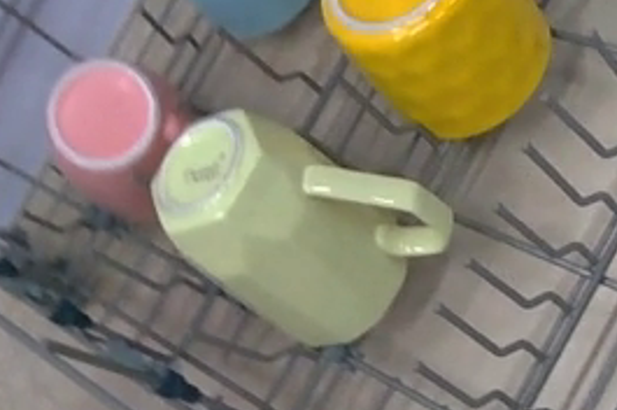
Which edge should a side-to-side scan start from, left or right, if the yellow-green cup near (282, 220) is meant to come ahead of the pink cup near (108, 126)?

right

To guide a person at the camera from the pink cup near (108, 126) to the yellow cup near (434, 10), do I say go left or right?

right

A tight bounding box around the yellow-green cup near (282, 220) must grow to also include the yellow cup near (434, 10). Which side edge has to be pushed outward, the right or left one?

right

